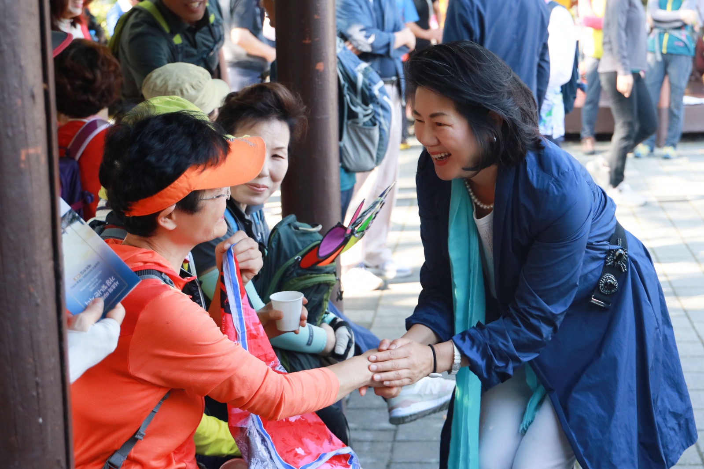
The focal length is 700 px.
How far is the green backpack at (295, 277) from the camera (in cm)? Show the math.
Edges: (294, 215), (263, 301)
Real size ≈ 31.8 cm
Apparent size = √((294 − 263)² + (301 − 215)²) = 91 px
Distance = focal length × real size / apparent size = 700 × 31.8 / 91 = 244.6 cm
